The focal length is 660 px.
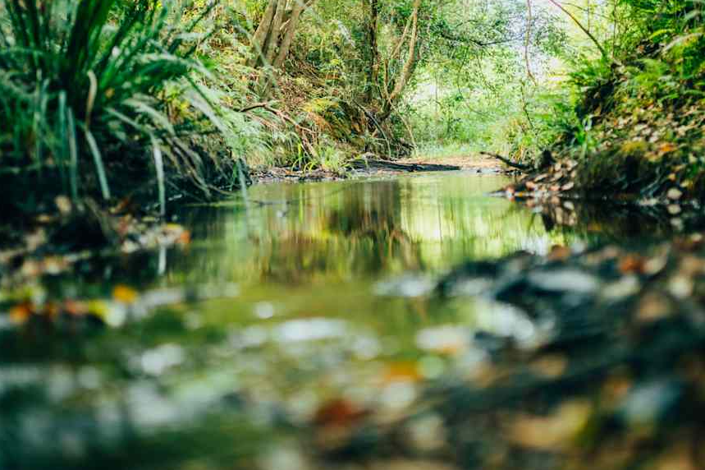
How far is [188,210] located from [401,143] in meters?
9.08

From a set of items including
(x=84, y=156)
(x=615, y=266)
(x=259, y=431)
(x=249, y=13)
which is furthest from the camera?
(x=249, y=13)

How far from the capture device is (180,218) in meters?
3.63

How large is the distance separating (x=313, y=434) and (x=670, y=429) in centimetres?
49

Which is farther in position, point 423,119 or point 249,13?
point 423,119

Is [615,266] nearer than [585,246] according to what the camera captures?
Yes

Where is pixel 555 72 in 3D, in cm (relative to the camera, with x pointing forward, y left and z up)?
(552, -175, 140)

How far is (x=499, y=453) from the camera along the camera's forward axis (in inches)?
34.2

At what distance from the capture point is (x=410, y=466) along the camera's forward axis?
86cm

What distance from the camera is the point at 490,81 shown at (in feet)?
55.0

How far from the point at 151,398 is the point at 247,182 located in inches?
208

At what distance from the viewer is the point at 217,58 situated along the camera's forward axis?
598 centimetres

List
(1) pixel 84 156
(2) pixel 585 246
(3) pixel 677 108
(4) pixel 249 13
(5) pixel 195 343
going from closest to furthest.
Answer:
(5) pixel 195 343 → (2) pixel 585 246 → (1) pixel 84 156 → (3) pixel 677 108 → (4) pixel 249 13

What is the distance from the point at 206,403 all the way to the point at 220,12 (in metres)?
7.36

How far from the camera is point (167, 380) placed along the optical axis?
3.94 feet

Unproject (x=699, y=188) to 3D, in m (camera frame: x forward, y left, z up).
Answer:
(3.43, -1.86, 0.25)

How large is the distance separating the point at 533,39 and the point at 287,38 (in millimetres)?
9568

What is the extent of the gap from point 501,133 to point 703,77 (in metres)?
5.25

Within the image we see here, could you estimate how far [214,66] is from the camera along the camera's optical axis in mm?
4756

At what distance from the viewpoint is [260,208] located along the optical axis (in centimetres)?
418

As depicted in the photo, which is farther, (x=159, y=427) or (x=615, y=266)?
(x=615, y=266)

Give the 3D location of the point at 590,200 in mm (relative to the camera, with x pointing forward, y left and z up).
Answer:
(4160, -1535, 221)

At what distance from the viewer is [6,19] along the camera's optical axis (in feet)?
10.5
